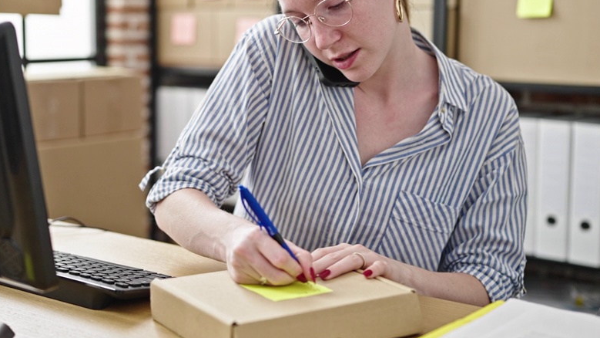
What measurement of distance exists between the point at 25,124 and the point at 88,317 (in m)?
0.33

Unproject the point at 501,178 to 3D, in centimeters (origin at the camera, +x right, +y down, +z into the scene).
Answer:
(33, 2, 148)

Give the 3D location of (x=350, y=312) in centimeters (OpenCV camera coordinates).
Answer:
(6, 17, 106)

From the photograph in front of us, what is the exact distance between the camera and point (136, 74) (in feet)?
10.7

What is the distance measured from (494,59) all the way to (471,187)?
4.87 ft

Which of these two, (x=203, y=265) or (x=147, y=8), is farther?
(x=147, y=8)

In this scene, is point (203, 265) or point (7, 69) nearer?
point (7, 69)

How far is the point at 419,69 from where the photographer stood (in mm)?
1579

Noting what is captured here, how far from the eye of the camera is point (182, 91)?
3.64 metres

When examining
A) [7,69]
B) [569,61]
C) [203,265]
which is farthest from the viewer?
[569,61]

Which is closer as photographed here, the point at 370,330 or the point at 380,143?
the point at 370,330

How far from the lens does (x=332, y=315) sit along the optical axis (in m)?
1.04

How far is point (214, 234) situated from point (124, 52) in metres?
2.57

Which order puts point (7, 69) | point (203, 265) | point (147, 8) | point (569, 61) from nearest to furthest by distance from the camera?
point (7, 69) < point (203, 265) < point (569, 61) < point (147, 8)

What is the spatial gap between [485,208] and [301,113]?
0.35m

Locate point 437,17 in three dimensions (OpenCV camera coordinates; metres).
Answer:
(0.46, -0.50, 2.96)

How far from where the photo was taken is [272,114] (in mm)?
1551

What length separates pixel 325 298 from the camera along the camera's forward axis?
1.07m

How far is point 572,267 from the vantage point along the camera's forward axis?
9.41ft

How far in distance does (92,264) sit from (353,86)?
551 millimetres

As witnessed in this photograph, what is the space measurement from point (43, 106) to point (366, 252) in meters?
1.85

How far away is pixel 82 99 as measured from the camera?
295cm

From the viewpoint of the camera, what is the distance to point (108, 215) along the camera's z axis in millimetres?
3039
